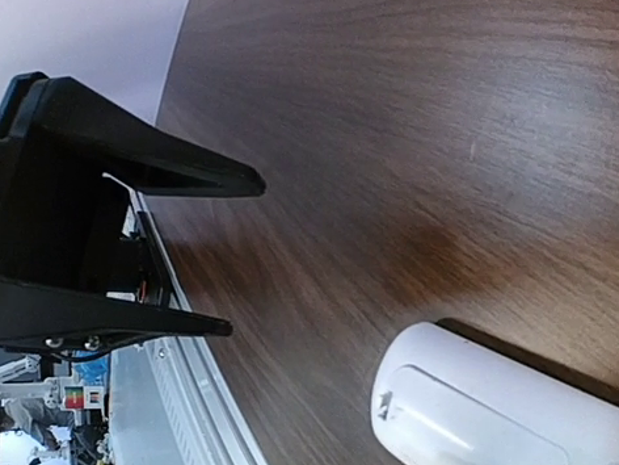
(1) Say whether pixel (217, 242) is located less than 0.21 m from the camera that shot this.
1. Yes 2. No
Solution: 2.
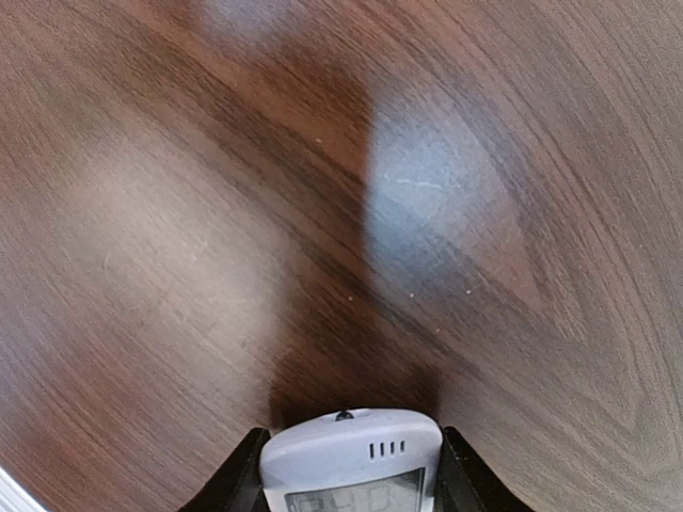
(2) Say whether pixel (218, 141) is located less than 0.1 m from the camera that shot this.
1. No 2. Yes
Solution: 2.
